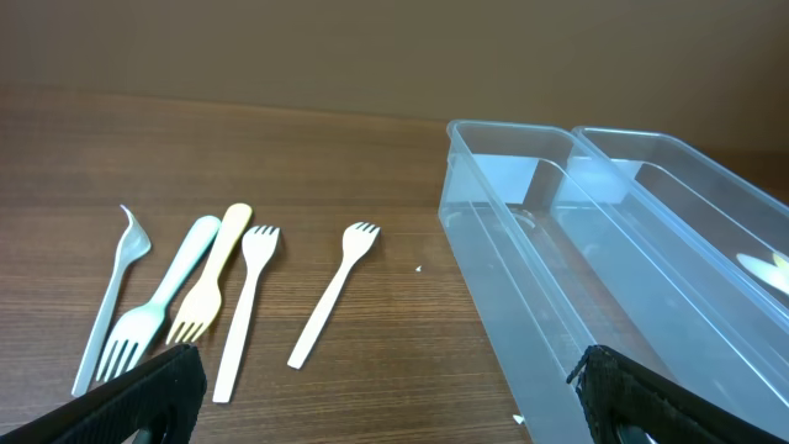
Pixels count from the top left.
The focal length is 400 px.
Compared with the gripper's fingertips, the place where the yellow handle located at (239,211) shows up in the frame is higher.
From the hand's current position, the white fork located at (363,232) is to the left.
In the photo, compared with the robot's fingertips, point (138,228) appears higher.
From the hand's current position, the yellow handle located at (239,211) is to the left.
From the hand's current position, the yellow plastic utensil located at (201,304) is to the left.
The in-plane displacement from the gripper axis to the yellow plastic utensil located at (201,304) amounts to 14 centimeters left and 10 centimeters down.
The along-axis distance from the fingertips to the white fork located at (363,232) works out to 25 centimeters.
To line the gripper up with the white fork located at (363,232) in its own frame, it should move 3 centimeters left and 9 centimeters down.
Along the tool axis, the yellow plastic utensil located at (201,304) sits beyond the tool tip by 16 centimeters.
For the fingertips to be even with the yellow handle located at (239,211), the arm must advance 26 centimeters.
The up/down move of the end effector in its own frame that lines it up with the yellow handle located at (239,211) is 8 centimeters down.
